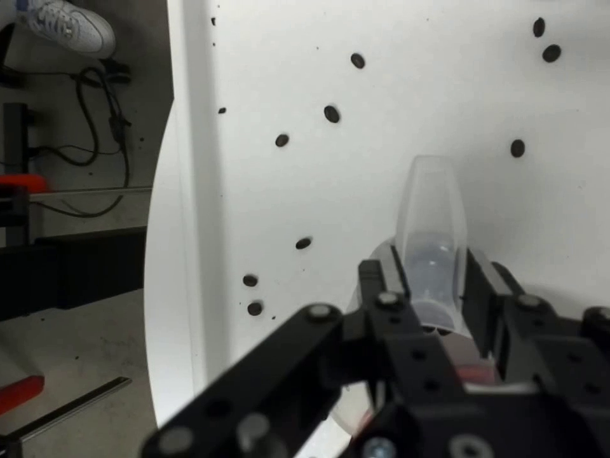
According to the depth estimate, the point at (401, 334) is 10.6 centimetres from the camera.
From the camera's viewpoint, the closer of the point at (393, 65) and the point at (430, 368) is the point at (430, 368).
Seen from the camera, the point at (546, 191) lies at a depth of 27.2 centimetres.
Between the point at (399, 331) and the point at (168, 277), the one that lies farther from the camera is the point at (168, 277).
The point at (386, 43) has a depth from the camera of 30.3 centimetres.
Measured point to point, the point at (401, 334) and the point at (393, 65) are 23.8 centimetres apart.
